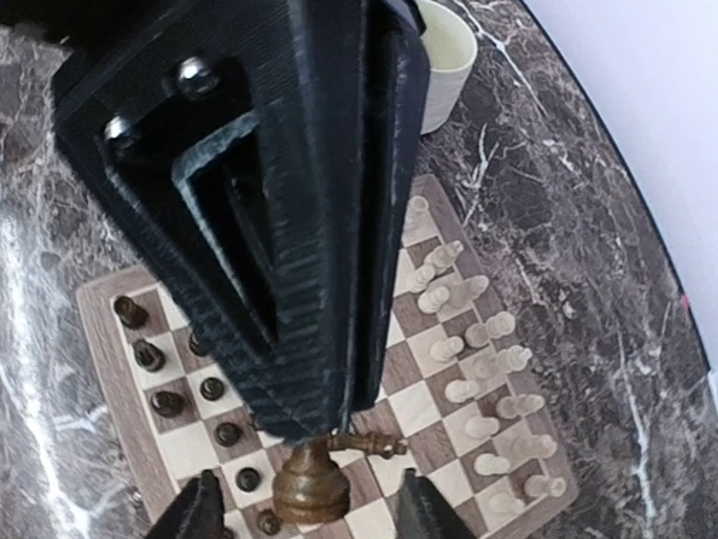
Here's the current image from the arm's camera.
Operator: How distant is the mug from the gripper fingertips (cm)?
Robot: That's about 40 centimeters.
